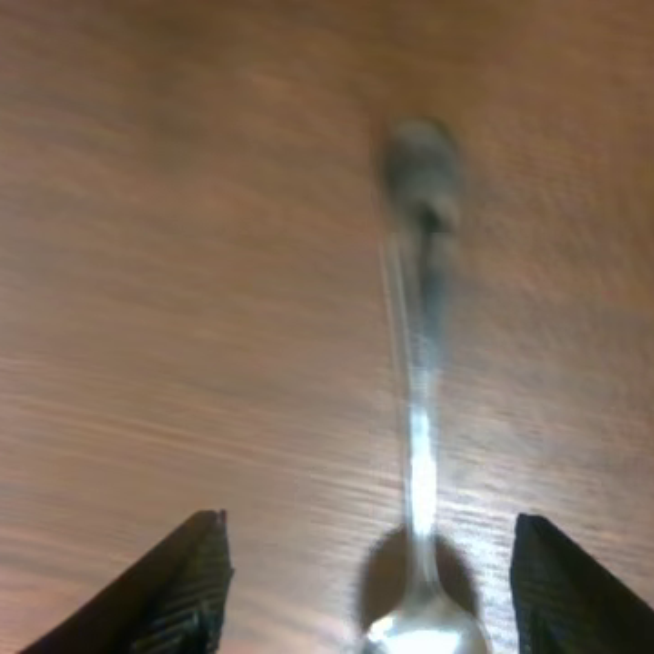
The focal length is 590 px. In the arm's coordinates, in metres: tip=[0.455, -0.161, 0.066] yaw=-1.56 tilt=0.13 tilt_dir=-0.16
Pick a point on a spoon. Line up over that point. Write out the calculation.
Spoon: pixel (431, 627)
Spot straight below the gripper: (358, 372)
Error right in the image: about 0.024 m
Error up in the image: about -0.090 m
Image right, in the arm's axes = (cos(yaw), sin(yaw)) = (cos(-1.56), sin(-1.56)) = (0.011, -1.000)
Image up, in the arm's axes = (-sin(yaw), cos(yaw)) = (1.000, 0.011)
Move = error right * image right + error up * image up = 0.024 * (0.011, -1.000) + (-0.090) * (1.000, 0.011) = (-0.090, -0.025) m
Goal = tip + move = (0.455, -0.161) + (-0.090, -0.025) = (0.365, -0.186) m
Length of the move = sqrt((-0.090)^2 + (-0.025)^2) = 0.093 m
Already lined up (within 0.02 m)? 0.093 >= 0.02, so no
